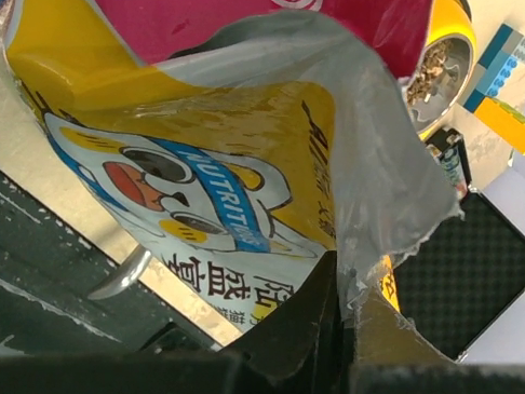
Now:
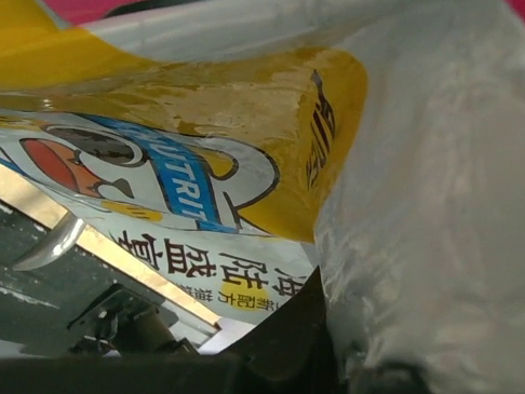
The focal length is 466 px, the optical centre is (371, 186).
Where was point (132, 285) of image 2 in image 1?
[185, 324]
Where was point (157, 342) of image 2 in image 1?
hidden
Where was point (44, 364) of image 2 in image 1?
on the gripper
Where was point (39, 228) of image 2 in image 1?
[110, 263]
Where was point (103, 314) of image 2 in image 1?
[158, 352]
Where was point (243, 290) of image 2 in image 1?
hidden
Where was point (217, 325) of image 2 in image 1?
hidden
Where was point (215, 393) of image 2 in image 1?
on the gripper
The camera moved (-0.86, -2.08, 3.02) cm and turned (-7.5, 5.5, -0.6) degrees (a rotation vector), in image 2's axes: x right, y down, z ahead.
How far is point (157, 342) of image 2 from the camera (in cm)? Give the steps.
Match in image 1: hidden, so can't triangulate
Estimated depth ≈ 59.0 cm
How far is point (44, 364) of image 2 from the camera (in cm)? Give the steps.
Match in image 1: it moves with the camera, so can't triangulate
Estimated depth ≈ 3.3 cm
